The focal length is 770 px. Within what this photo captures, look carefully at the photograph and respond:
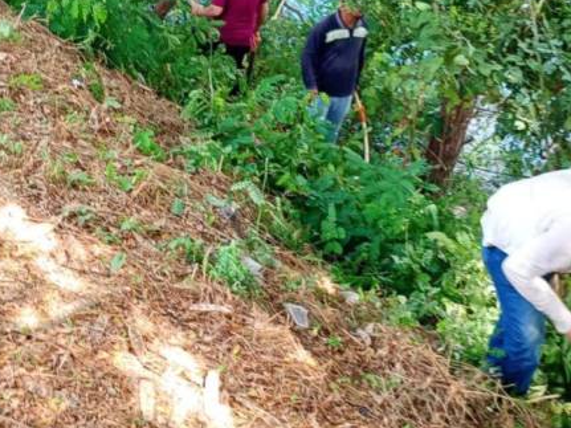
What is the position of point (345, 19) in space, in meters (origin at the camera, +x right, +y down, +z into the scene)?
(0.52, -1.70, 6.74)

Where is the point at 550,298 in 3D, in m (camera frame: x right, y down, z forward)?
(1.17, 0.38, 3.51)

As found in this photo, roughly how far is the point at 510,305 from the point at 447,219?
6.27ft

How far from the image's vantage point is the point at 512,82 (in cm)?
538

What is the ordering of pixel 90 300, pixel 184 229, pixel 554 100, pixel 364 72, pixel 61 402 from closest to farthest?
pixel 61 402 → pixel 90 300 → pixel 184 229 → pixel 554 100 → pixel 364 72

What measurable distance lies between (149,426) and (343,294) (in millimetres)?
1757

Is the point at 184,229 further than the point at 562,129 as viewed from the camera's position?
No

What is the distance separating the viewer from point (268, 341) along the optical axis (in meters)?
3.60

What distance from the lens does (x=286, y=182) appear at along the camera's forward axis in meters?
5.19

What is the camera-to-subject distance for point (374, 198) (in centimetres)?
518

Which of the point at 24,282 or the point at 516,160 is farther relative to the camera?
the point at 516,160

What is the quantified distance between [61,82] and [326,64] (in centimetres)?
260

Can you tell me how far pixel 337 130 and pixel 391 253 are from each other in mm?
2553

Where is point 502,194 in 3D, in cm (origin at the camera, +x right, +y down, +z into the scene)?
(108, -10, 393)

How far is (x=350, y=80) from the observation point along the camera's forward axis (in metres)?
7.03

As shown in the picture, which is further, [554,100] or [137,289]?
[554,100]

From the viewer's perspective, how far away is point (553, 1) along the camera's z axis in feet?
18.8

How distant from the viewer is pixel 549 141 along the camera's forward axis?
567cm

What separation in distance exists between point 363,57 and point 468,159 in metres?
1.47

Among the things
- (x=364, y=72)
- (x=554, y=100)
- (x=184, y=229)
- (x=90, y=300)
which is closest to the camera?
(x=90, y=300)

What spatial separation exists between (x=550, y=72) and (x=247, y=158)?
214cm

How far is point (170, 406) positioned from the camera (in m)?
3.01

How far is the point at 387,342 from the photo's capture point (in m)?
4.01
